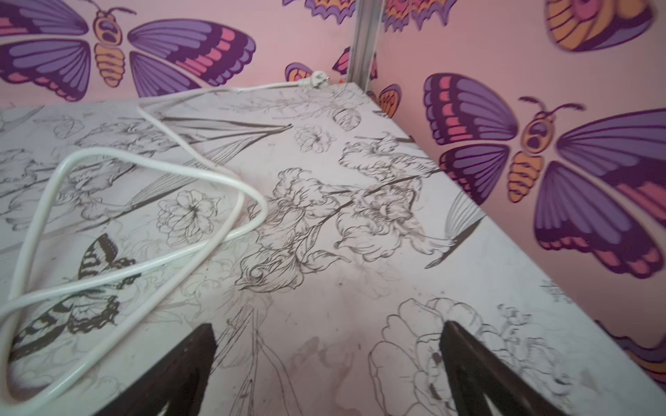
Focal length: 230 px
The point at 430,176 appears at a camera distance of 29 centimeters.
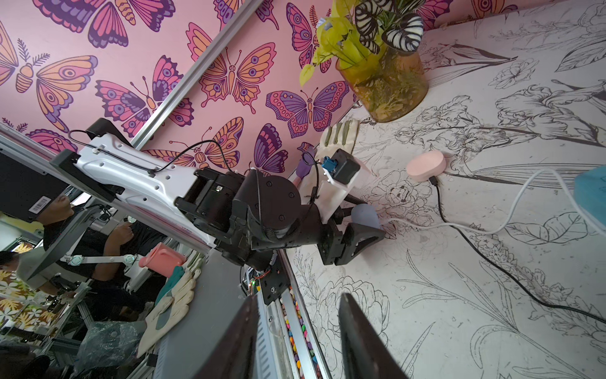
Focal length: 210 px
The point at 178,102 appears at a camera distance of 59 centimeters.
